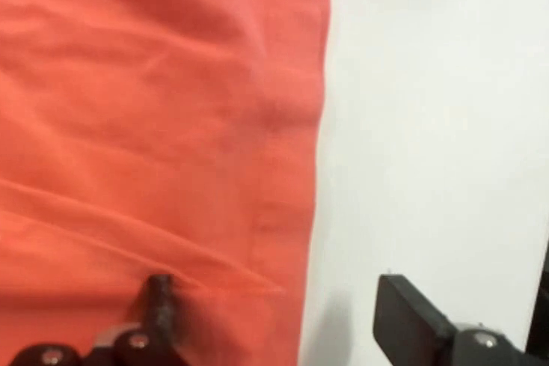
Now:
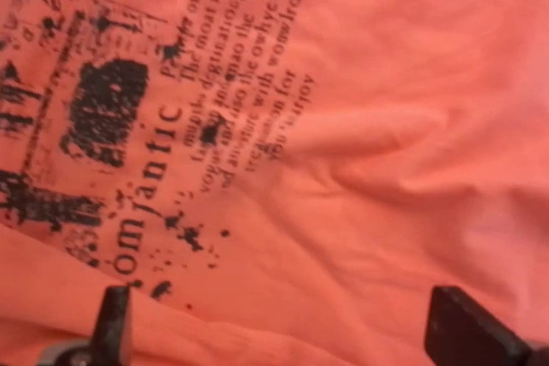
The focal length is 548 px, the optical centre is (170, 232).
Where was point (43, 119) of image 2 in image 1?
out of view
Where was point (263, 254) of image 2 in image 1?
out of view
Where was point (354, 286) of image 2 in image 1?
[23, 66]
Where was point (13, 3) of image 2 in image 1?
out of view
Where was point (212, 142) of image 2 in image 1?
out of view
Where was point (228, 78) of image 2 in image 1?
out of view
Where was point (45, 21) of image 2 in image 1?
out of view
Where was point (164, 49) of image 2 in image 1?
out of view
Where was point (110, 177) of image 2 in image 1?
out of view
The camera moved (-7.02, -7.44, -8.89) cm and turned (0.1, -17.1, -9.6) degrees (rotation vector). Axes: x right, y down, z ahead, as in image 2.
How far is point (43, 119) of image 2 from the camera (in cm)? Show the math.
In image 1: out of view, so can't triangulate
Depth ≈ 26.2 cm
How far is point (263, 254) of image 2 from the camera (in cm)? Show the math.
In image 1: out of view, so can't triangulate
Depth ≈ 25.6 cm
